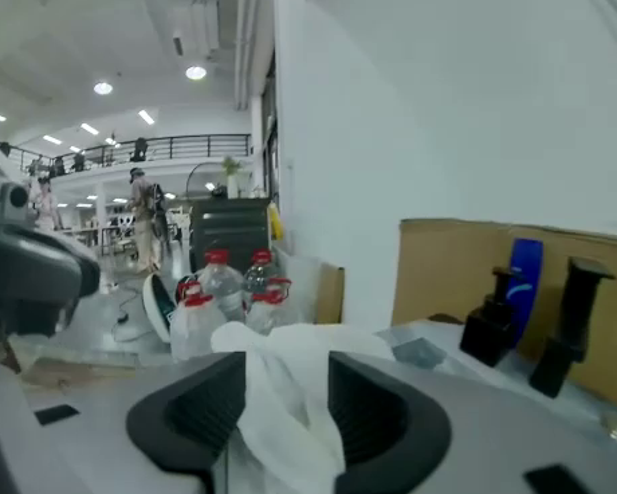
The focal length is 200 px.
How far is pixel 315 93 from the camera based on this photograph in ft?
3.54

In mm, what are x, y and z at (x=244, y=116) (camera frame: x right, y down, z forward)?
(-1887, -4087, 5453)

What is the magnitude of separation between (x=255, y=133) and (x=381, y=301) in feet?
18.83

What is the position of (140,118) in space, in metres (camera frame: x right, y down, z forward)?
(-4.718, -3.777, 4.083)

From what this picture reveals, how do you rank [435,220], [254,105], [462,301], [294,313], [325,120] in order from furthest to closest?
[254,105] > [325,120] > [294,313] > [435,220] > [462,301]

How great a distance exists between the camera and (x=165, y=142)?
4715 mm

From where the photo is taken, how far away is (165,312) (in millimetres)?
903

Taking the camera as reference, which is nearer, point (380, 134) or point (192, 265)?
point (380, 134)

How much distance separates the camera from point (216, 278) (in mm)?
958

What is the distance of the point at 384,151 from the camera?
619 millimetres

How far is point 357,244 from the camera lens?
81.7 centimetres

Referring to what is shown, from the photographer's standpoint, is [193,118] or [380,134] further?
[193,118]

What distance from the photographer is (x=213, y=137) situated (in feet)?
17.30

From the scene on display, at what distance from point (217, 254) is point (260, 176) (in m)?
4.59

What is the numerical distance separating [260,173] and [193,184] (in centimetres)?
213.3

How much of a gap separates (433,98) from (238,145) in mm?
6304

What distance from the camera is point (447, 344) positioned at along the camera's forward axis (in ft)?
0.94

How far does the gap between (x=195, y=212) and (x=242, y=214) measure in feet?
0.96

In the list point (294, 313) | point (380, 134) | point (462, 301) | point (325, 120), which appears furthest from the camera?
point (325, 120)

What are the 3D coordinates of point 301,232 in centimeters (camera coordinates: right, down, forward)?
(-5.5, -10.8, 154.0)

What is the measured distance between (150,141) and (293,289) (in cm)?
657.3

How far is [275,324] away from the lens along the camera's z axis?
2.431 ft

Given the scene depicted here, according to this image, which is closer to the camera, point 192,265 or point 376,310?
point 376,310
